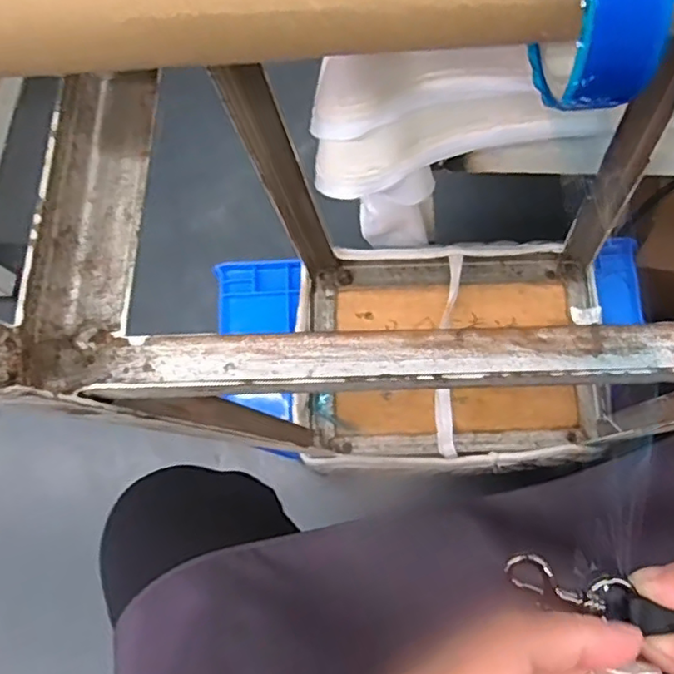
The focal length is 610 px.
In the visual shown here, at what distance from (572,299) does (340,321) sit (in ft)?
0.898

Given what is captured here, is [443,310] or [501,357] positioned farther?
[443,310]

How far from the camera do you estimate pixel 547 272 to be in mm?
694

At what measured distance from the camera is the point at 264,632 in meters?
0.439

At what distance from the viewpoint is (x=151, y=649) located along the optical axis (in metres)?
0.452

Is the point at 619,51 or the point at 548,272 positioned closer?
the point at 619,51

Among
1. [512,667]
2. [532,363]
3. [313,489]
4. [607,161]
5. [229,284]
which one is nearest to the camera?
[512,667]

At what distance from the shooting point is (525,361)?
21.4cm

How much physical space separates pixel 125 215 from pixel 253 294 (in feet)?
1.650

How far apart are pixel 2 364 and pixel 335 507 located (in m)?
0.478

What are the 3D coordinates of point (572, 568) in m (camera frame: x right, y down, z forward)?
(0.188, 0.183, 0.449)

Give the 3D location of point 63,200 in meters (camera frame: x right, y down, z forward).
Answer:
(-0.098, -0.051, 0.253)

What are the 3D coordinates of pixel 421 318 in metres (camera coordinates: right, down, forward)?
(0.106, -0.022, 0.710)

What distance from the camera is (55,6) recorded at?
0.213m

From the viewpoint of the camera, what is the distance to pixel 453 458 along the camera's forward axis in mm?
630

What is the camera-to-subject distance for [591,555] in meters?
0.448

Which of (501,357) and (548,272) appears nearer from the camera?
(501,357)

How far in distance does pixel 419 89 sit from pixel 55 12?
281 mm

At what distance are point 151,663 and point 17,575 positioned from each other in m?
0.816

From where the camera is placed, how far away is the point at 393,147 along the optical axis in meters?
0.481

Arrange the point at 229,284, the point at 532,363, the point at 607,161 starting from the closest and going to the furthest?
the point at 532,363, the point at 607,161, the point at 229,284

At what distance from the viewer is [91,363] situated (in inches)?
9.59

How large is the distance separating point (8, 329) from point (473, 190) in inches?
36.31
